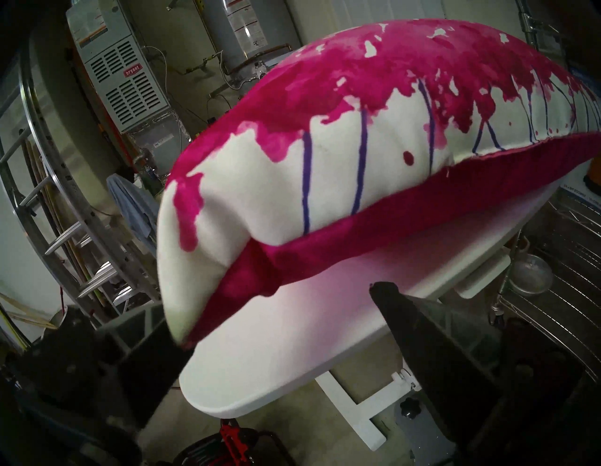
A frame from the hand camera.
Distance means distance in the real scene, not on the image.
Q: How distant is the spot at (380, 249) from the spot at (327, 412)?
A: 78.7 centimeters
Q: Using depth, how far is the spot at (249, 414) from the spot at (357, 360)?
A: 46.0 centimeters
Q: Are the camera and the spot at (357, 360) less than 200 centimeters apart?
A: yes
